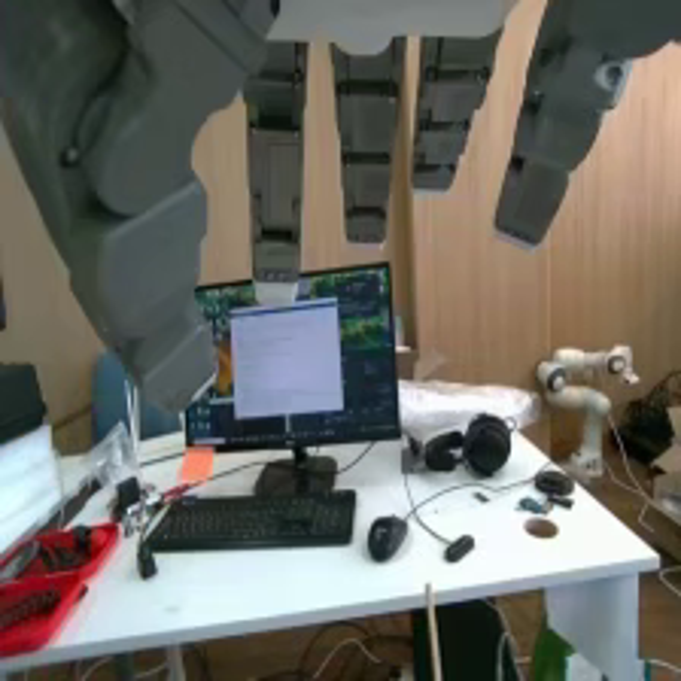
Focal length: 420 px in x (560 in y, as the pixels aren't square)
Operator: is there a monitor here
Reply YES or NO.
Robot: YES.
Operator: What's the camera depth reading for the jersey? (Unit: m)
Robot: I don't see the jersey anywhere in the frame.
